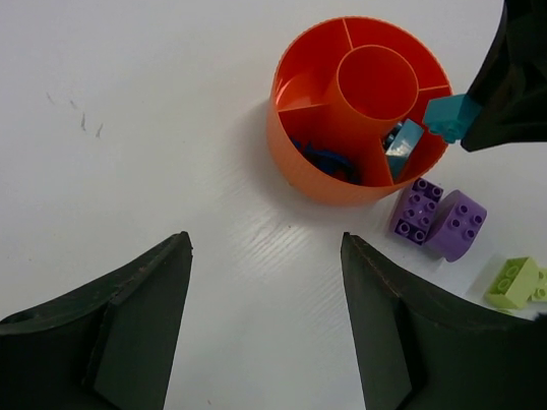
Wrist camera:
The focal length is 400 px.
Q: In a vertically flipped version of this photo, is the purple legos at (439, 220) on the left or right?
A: right
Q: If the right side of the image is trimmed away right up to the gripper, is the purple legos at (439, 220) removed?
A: yes
